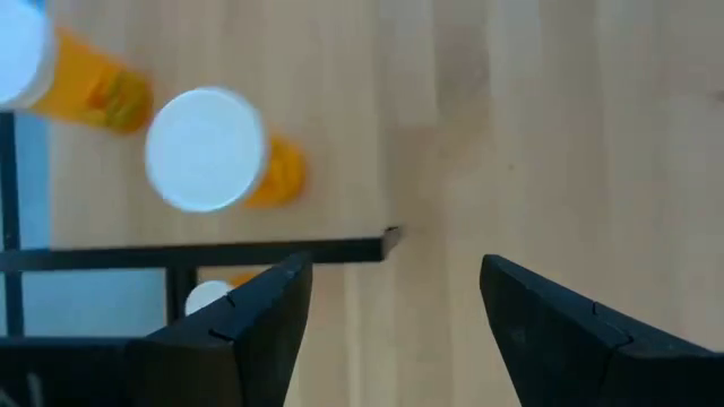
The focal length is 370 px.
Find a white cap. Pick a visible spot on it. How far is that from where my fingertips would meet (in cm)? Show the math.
Where the fingertips would meet: at (398, 271), depth: about 11.0 cm
White cap: at (207, 139), depth: about 14.3 cm
Ahead = object depth - fingertip depth = 14.3 - 11.0 = 3.3 cm
Right of the fingertips: about -7.1 cm
Down from the fingertips: about -4.6 cm
Distance = sqrt(ahead^2 + right^2 + down^2) = sqrt(3.3^2 + (-7.1)^2 + (-4.6)^2) = 9.1 cm
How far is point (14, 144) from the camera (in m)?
1.28
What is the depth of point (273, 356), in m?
0.07
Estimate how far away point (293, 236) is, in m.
0.20
